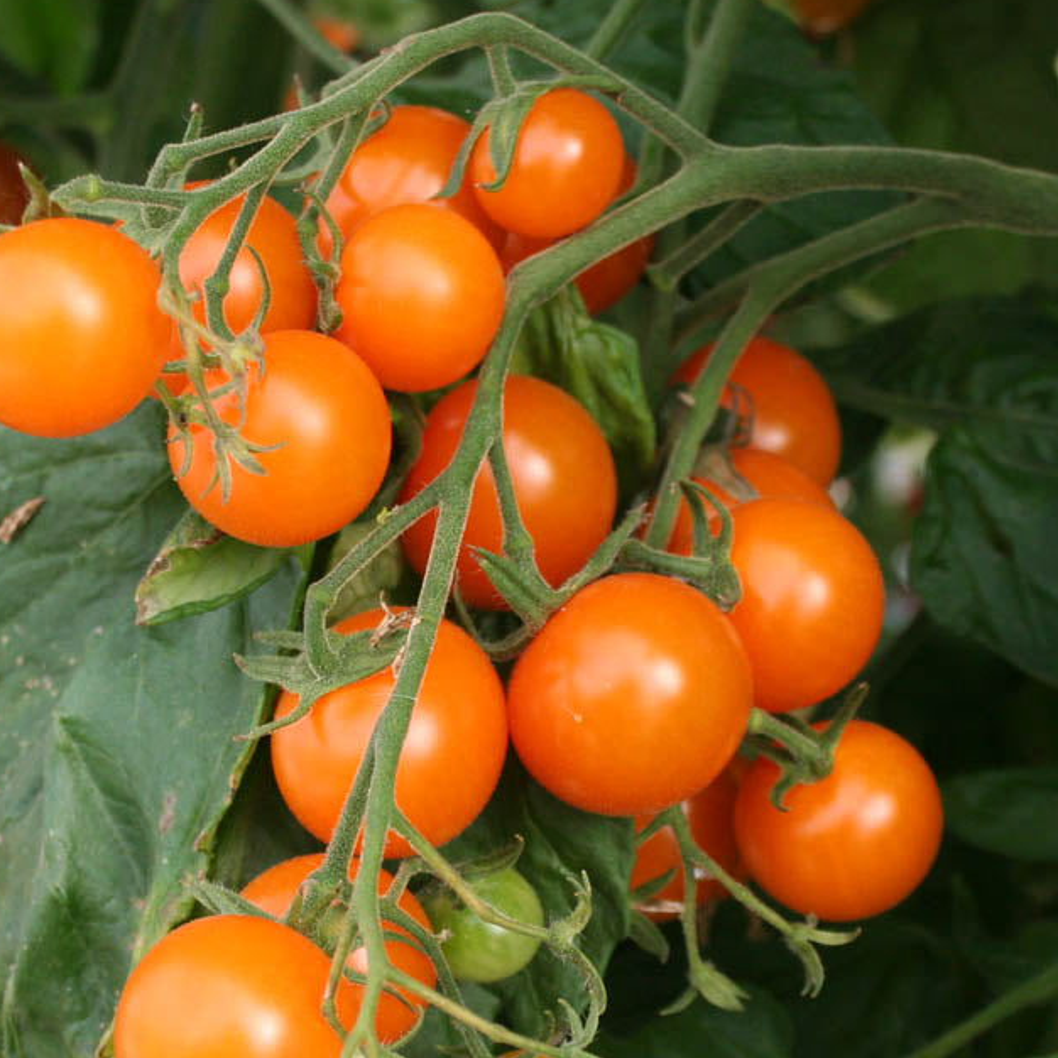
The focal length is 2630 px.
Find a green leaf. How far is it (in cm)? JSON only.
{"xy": [61, 832], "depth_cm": 35.6}
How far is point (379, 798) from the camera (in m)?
0.298
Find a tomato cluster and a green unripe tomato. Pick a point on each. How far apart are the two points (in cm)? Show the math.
Tomato cluster: pixel (570, 670), depth: about 32.4 cm
Green unripe tomato: pixel (484, 935), depth: about 32.8 cm
Gap across the image: about 3.5 cm
Depth gap = 32.8 - 32.4 = 0.4 cm
Total distance = sqrt(gap across the image^2 + depth gap^2) = sqrt(3.5^2 + 0.4^2) = 3.5 cm
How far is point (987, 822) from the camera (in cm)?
42.9
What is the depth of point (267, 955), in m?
0.303
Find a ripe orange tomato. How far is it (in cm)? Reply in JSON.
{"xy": [230, 1040], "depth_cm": 29.9}
